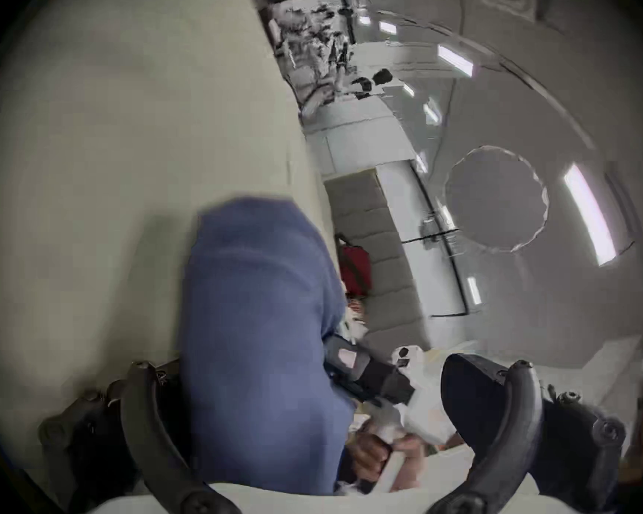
With the point at (389,229) set to zero depth, the point at (461,206) sits at 23cm.
Ranking the point at (465,311) and the point at (511,210) by depth, the farther comes out as the point at (465,311).
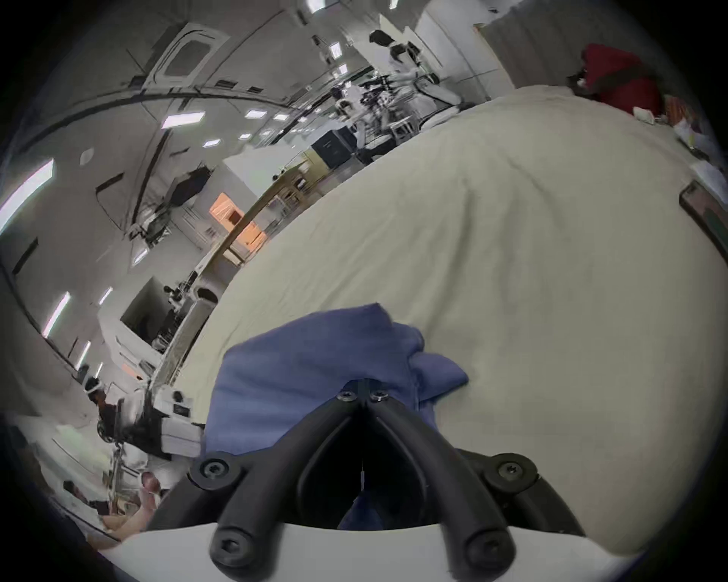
Ranking the point at (403,321) and the point at (505,156) by depth, the farther comes out as the point at (505,156).
